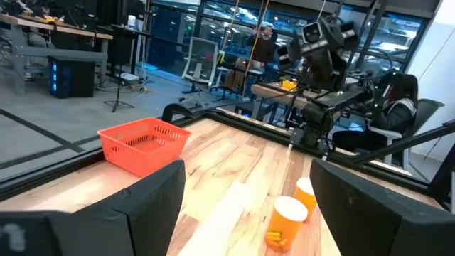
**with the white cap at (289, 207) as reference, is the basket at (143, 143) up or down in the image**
up

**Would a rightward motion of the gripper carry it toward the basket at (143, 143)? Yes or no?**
no

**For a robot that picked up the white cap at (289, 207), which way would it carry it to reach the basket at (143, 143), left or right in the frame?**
left

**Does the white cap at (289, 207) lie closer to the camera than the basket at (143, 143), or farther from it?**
closer

